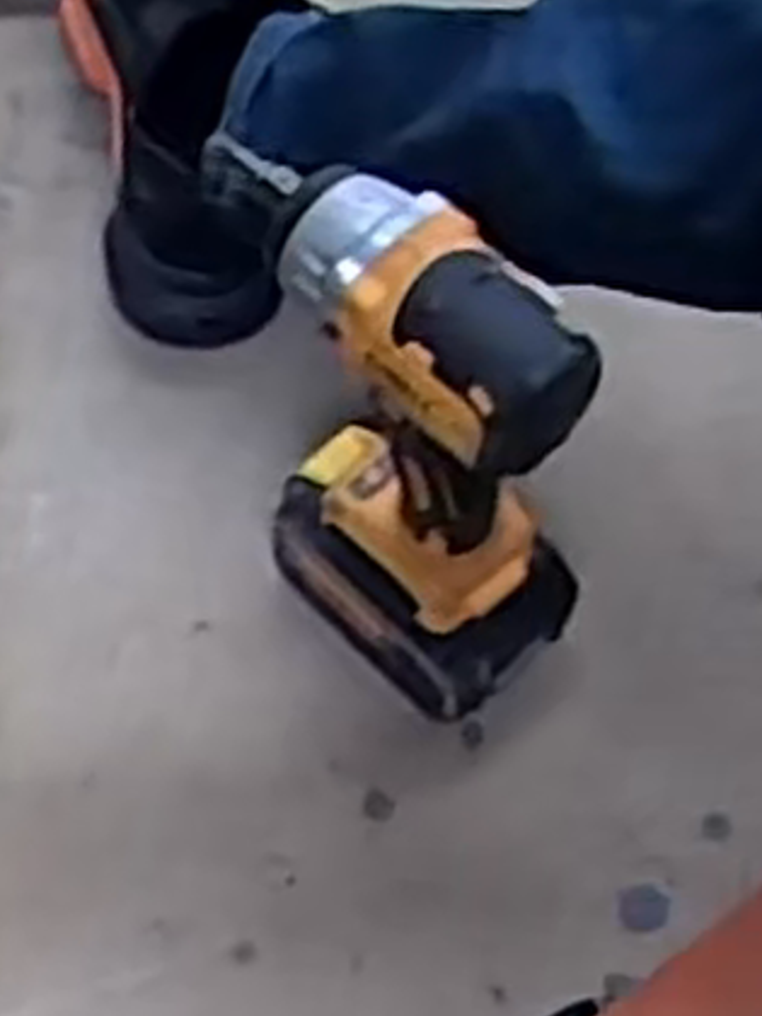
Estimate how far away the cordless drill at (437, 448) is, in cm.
76.4
